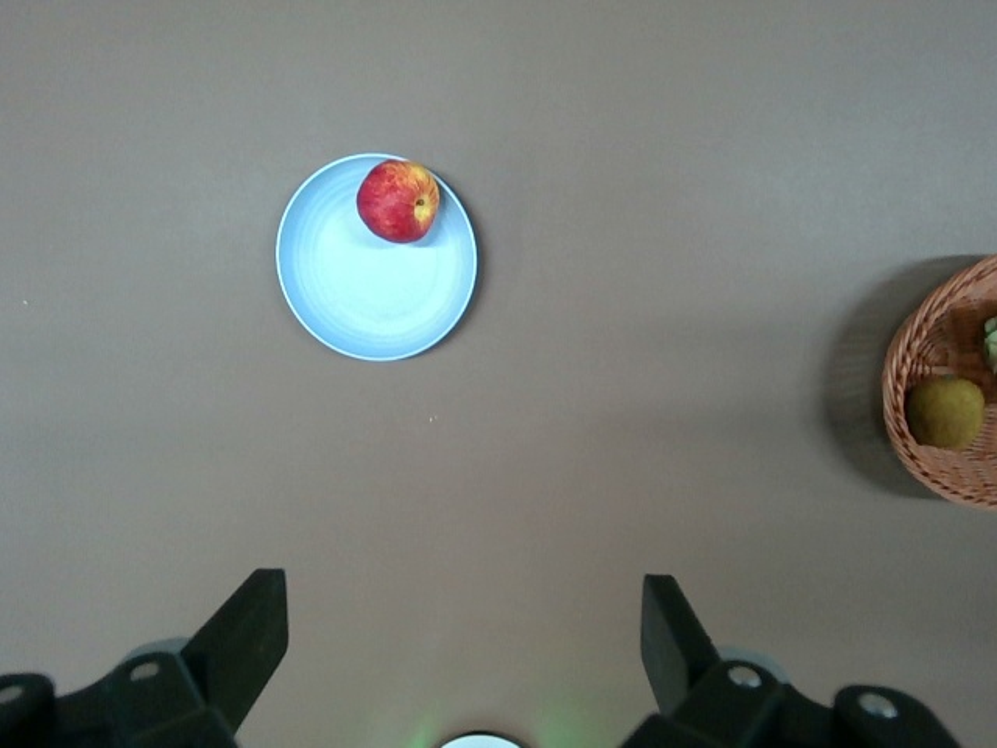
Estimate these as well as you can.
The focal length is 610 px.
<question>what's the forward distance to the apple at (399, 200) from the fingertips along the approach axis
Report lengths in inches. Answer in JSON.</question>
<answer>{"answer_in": 15.2}</answer>
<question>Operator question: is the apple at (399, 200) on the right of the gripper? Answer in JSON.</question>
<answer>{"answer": false}</answer>
